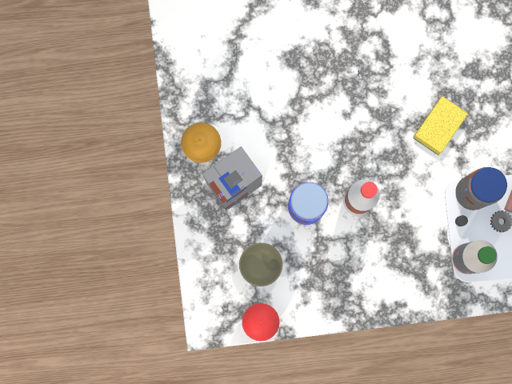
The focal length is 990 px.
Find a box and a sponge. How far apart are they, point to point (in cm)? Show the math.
Box: at (233, 178), depth ≈ 190.2 cm
Sponge: at (440, 126), depth ≈ 205.5 cm
Difference across the image ≈ 43.9 cm
Depth difference = 205.5 − 190.2 = 15.3 cm
Straight-line distance = √(difference across the image² + depth difference²) = √(43.9² + 15.3²) = 46.5 cm
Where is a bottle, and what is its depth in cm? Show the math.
Position in the image: (474, 257)
Edge pixels: (470, 242), (478, 272)
Size in pixels = √((478 − 470)² + (272 − 242)²) = 31 px
Actual size ≈ 5.5 cm
Depth = focal length × actual size ÷ size in pixels = 990 × 5.5 ÷ 31 = 175.6 cm
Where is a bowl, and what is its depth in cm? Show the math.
Position in the image: (261, 264)
Edge pixels: (260, 242), (260, 286)
Size in pixels = 286 − 242 = 44 px
Actual size ≈ 8.9 cm
Depth = focal length × actual size ÷ size in pixels = 990 × 8.9 ÷ 44 = 200.2 cm
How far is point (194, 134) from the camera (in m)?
2.018
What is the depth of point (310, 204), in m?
1.943
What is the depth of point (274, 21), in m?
2.119
